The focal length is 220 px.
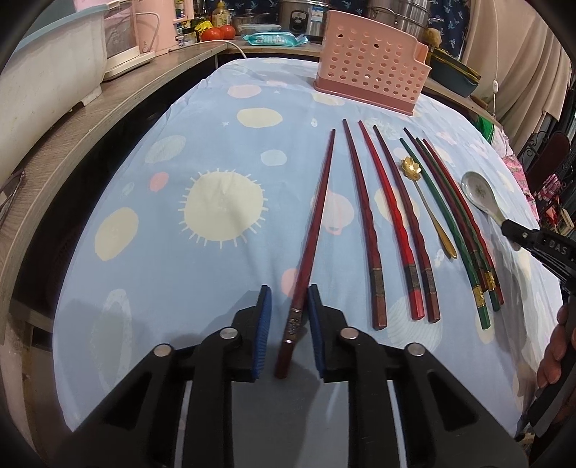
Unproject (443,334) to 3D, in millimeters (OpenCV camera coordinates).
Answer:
(109, 71, 116)

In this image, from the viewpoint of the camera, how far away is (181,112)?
23.4cm

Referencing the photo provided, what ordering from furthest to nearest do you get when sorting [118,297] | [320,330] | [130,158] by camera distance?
[130,158] → [118,297] → [320,330]

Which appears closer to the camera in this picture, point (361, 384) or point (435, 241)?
point (361, 384)

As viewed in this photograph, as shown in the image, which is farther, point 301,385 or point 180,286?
point 180,286

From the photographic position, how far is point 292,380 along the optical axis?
9.9 centimetres

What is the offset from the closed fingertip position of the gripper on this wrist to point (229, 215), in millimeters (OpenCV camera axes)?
(-41, -48, 21)

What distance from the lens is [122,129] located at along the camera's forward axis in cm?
19.8

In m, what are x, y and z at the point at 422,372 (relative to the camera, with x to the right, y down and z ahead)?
(0.041, 0.043, 0.049)

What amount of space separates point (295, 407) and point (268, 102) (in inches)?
12.36

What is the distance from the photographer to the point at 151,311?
0.359 feet

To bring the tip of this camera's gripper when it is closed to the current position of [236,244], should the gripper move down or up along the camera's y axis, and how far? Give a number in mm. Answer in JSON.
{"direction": "up", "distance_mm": 28}

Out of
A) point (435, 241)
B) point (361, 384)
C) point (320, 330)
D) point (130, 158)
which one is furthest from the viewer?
point (130, 158)

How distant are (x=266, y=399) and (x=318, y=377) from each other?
0.100 feet

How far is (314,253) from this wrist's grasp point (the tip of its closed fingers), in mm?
30

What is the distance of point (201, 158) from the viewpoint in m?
0.183

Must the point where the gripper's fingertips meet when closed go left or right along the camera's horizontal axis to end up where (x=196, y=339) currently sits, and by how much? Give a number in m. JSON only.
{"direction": "left", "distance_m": 0.051}

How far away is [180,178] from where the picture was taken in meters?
0.168

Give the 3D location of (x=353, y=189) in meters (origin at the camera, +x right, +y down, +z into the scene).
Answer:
(0.055, -0.037, 0.180)

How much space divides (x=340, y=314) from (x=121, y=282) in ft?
0.453

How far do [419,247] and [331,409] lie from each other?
5.14 inches

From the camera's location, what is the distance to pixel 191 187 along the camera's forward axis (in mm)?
163

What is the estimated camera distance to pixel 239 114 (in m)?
0.232

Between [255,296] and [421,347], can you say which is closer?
[421,347]

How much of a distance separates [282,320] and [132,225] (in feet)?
0.430

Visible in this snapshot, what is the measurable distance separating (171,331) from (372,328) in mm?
118

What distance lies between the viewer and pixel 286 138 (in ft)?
0.690
